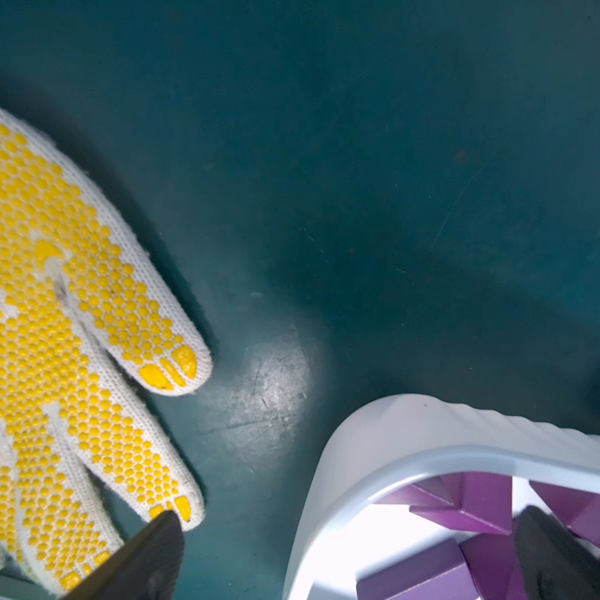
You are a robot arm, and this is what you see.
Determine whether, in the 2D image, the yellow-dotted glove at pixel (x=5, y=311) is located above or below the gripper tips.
Above

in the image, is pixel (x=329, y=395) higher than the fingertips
Yes

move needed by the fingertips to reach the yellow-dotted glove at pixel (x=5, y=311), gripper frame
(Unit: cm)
Left by 12.8 centimeters, up by 3.6 centimeters and forward by 5.2 centimeters

